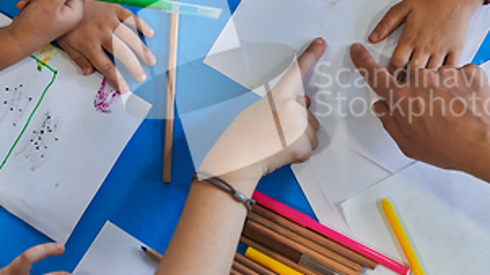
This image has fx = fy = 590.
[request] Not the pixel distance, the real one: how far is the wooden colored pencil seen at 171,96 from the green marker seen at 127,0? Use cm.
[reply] Around 9.7 cm
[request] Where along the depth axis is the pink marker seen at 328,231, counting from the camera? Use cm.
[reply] Around 48.3 cm
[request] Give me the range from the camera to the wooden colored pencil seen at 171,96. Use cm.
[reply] Around 51.5 cm
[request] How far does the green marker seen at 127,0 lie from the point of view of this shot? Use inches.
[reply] Around 18.2 in
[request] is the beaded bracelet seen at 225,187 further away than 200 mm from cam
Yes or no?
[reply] Yes
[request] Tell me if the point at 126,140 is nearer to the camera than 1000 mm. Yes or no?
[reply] Yes
